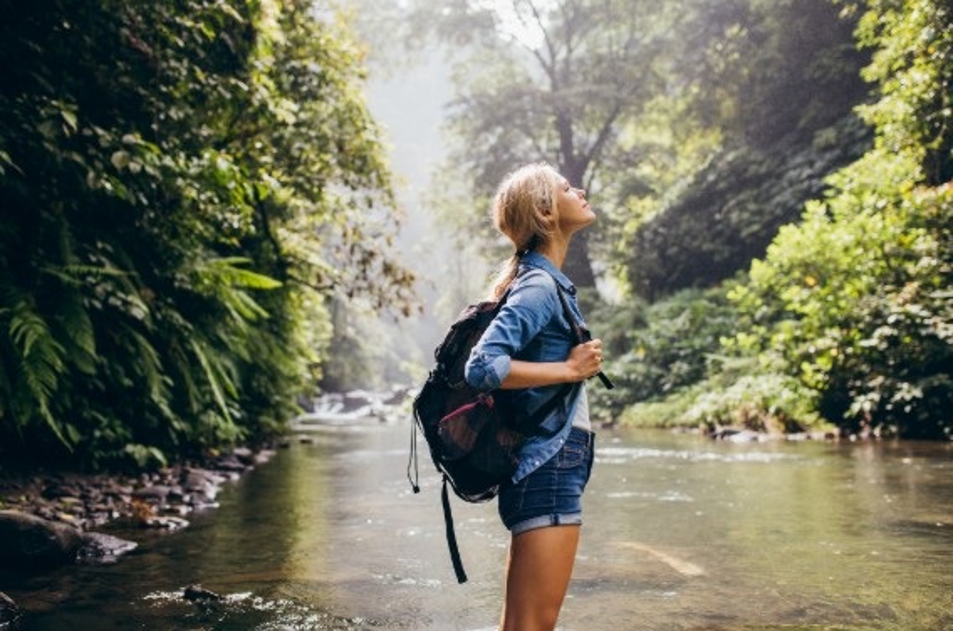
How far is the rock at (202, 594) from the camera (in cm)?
393.9
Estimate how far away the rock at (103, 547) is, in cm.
487.9
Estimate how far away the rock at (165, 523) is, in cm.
586.7
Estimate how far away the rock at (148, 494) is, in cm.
691.8
